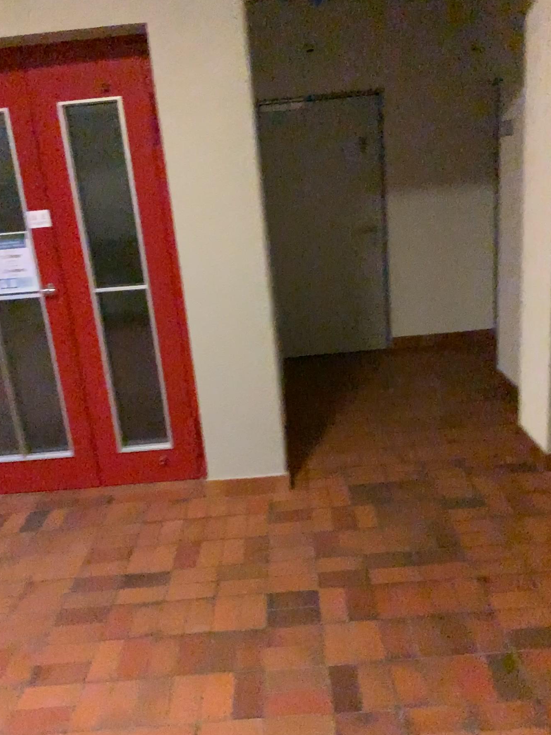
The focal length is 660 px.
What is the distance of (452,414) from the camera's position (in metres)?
4.10

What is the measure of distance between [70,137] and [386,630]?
99.1 inches

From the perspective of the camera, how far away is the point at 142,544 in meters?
3.00

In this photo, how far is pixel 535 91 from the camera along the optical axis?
2.99 metres

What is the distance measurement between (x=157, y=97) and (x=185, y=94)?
0.12 meters

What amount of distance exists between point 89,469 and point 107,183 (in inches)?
59.1

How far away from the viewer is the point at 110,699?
2.14 meters

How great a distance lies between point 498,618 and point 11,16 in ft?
9.93

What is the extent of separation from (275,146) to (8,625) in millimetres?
3652

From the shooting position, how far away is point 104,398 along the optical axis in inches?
135

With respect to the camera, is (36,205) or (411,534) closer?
(411,534)

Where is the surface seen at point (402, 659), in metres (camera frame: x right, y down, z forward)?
(0.42, 0.96, 2.19)

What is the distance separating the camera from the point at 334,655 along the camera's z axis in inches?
87.8

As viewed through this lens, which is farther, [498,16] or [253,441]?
[498,16]

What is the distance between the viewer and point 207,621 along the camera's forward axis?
2.45 metres

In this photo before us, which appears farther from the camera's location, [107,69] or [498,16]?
[498,16]

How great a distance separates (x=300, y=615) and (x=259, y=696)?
0.39 meters

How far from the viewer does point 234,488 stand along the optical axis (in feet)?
11.3

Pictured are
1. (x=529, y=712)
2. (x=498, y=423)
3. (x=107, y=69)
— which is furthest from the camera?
(x=498, y=423)

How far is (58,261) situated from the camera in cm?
324

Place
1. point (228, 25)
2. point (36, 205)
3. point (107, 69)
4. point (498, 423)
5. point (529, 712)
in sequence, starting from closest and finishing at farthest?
1. point (529, 712)
2. point (228, 25)
3. point (107, 69)
4. point (36, 205)
5. point (498, 423)

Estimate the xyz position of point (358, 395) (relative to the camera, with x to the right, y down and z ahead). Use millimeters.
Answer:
(578, 191, 4569)

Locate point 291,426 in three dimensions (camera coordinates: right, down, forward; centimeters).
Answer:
(10, 37, 411)
